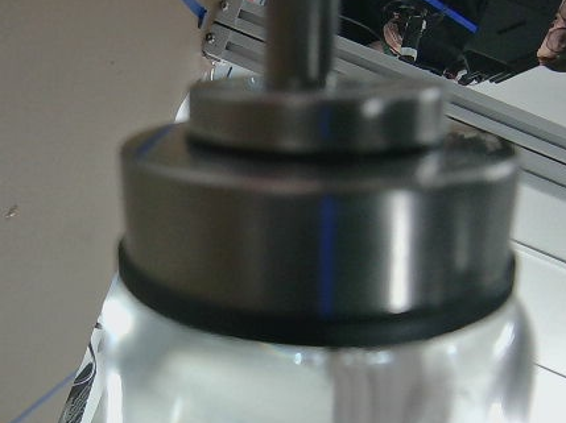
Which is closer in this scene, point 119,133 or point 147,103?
point 119,133

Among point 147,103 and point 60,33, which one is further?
point 147,103

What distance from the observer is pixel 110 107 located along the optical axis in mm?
442

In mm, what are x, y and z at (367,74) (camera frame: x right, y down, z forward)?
(79, -129, 588)

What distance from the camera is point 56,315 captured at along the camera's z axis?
0.515 metres

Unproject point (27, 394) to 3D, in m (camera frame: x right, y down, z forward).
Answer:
(-0.228, 0.164, 0.526)

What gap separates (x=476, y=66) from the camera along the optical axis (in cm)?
123.1

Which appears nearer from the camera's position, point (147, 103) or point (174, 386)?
point (174, 386)

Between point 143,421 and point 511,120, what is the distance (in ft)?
1.477

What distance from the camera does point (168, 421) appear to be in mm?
270

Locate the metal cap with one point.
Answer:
[319, 228]

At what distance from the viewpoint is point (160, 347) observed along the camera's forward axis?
289 millimetres

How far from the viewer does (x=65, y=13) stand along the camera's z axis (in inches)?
12.74

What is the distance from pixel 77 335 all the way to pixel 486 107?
455 millimetres

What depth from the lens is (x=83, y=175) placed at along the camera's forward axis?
0.447 meters

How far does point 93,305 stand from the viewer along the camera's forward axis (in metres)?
0.620

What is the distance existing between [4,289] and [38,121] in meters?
0.121

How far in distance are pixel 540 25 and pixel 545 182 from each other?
2.346 ft
